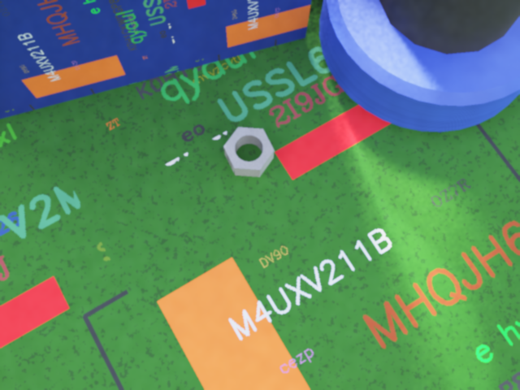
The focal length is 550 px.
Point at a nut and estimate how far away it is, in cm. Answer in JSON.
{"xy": [249, 138], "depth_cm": 24.7}
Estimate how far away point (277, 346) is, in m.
0.228
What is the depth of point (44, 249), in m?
0.238
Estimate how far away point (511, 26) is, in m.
0.223
